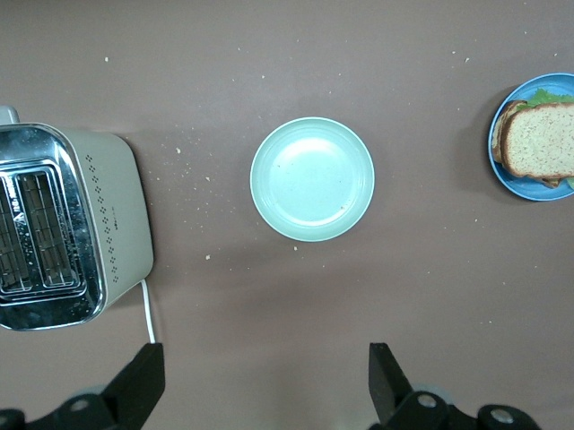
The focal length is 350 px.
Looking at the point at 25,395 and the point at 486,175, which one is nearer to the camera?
the point at 486,175

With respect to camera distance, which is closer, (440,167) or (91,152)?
(91,152)

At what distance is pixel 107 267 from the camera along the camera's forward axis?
430mm

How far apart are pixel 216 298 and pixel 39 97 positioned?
43.6 cm

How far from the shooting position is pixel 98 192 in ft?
1.405

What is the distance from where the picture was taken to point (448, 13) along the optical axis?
53.6 cm

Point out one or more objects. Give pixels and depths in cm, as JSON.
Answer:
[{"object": "blue plate", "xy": [529, 190], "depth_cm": 57.1}]

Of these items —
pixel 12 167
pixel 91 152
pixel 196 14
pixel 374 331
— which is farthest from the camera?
pixel 374 331

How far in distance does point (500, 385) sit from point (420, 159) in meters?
0.451

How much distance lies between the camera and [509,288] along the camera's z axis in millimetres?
609

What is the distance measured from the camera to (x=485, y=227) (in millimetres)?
592

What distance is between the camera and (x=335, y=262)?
0.599 m

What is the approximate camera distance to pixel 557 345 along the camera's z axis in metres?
0.627

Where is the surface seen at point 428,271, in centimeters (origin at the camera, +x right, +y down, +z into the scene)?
(24.1, 9.3, 60.4)

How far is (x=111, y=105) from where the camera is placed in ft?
1.816

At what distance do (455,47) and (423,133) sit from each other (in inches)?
5.51

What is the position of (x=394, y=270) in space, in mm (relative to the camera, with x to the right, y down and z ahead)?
(181, 91, 603)

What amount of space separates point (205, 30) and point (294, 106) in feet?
0.587
